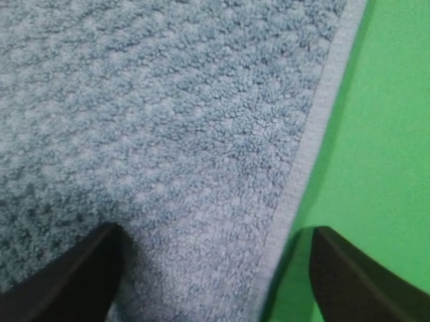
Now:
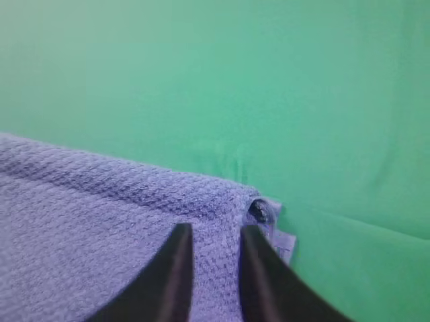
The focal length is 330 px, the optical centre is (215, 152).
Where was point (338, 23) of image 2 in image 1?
out of view
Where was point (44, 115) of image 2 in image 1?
out of view
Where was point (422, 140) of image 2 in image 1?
out of view
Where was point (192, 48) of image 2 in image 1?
out of view
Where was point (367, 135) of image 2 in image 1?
out of view
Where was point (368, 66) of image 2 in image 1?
out of view
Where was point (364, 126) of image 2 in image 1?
out of view
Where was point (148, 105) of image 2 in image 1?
out of view
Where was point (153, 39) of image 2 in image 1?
out of view
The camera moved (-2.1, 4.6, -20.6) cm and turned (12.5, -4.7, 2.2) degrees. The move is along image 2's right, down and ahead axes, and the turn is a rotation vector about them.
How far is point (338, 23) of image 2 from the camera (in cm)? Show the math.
Same point in image 1: out of view, so can't triangulate
Estimated depth ~ 33.0 cm
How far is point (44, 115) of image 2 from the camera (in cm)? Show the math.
Same point in image 1: out of view, so can't triangulate
Estimated depth ~ 35.2 cm
